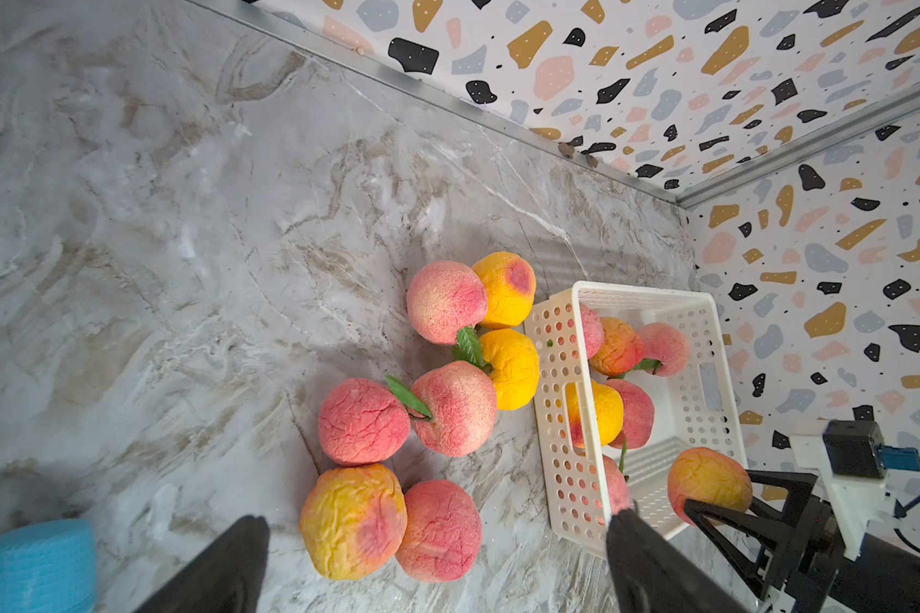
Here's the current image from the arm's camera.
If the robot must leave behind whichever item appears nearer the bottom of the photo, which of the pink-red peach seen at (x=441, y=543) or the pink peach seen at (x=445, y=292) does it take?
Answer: the pink peach
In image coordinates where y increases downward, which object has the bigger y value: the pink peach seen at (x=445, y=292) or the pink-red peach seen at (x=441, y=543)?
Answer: the pink-red peach
